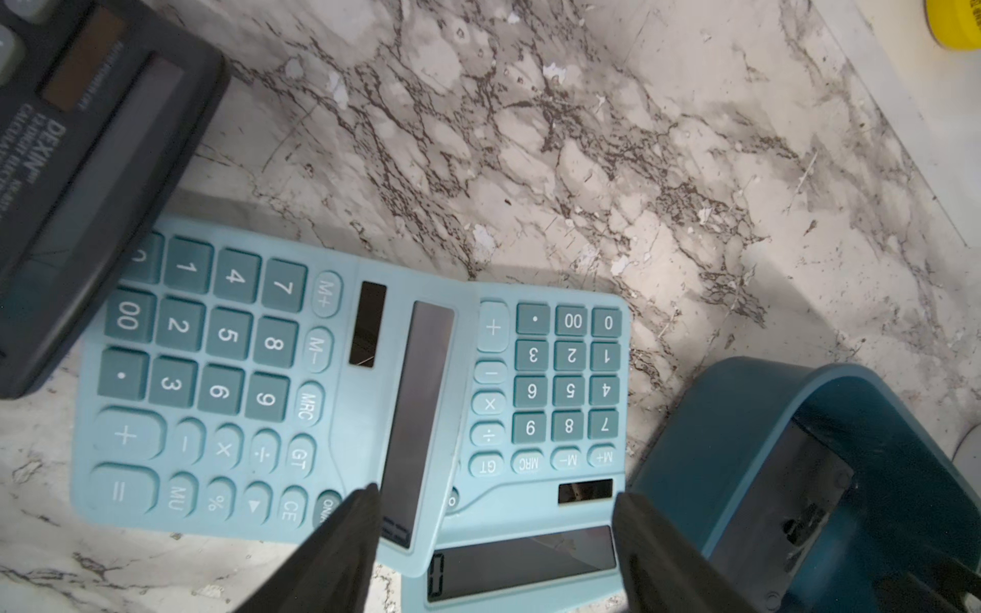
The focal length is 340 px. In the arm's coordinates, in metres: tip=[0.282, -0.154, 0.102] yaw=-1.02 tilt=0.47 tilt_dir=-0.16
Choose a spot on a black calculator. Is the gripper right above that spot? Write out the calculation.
Black calculator: at (114, 84)
Spot straight below the gripper: (456, 427)
Offset right in the picture ≈ -0.104 m
Offset up in the picture ≈ 0.117 m
Picture right, in the arm's axes = (cos(yaw), sin(yaw)) = (cos(-1.02), sin(-1.02)) = (0.523, -0.852)
Picture up, in the arm's axes = (-sin(yaw), cos(yaw)) = (0.852, 0.523)
Move = offset right × picture right + offset up × picture up = -0.104 × (0.523, -0.852) + 0.117 × (0.852, 0.523) = (0.045, 0.150) m
Goal = tip + move = (0.282, -0.154) + (0.045, 0.150) = (0.327, -0.004) m
Distance to move = √(0.045² + 0.150²) = 0.157 m
Lined up (within 0.02 m)? 0.157 ≥ 0.02, so no
